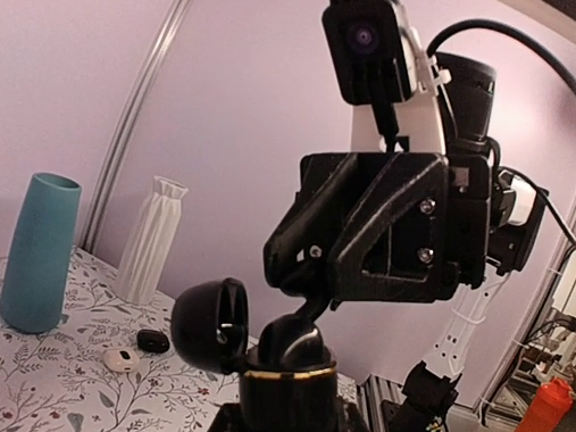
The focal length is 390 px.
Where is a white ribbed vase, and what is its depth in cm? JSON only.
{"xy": [151, 239], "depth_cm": 67.0}
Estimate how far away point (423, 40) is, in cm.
74.8
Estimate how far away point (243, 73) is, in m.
0.799
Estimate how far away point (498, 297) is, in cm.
76.1
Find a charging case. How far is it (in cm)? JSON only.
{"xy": [289, 410], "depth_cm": 7.2}
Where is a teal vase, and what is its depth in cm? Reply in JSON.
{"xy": [38, 254], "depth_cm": 42.8}
